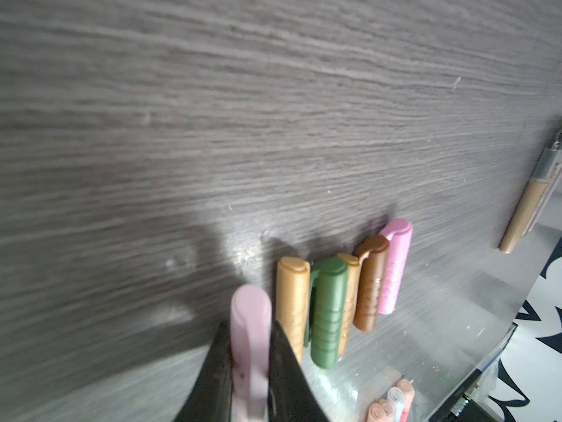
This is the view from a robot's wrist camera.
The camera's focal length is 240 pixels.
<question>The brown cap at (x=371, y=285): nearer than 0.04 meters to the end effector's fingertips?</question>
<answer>No.</answer>
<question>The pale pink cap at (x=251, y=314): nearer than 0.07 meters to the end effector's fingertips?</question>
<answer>Yes.</answer>
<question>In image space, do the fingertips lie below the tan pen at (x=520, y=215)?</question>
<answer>Yes.</answer>
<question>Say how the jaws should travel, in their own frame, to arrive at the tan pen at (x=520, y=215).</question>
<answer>0.292 meters right, 0.037 meters down, 0.152 meters forward.</answer>
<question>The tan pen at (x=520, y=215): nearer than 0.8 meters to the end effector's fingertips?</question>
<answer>Yes.</answer>
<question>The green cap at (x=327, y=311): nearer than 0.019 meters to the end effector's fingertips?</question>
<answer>No.</answer>
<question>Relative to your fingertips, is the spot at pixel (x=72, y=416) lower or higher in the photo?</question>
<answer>Lower.</answer>
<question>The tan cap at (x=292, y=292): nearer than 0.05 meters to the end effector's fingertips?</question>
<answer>Yes.</answer>
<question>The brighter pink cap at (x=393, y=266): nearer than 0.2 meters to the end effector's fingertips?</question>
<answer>Yes.</answer>
